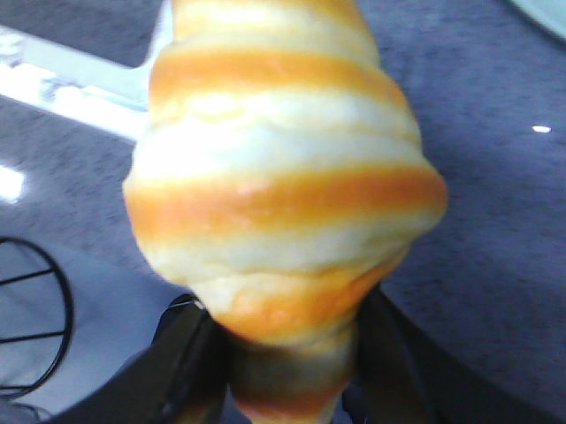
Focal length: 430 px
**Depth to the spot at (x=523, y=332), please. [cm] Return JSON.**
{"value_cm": 22.3}

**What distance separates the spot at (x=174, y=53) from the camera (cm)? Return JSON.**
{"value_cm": 9.1}

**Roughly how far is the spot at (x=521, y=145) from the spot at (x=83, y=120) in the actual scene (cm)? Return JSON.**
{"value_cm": 24.1}

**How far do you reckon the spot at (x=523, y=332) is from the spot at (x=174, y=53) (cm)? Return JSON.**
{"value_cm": 21.9}

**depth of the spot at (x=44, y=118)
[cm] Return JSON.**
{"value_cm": 29.6}

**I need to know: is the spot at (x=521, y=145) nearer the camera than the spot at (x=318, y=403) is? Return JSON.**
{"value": false}

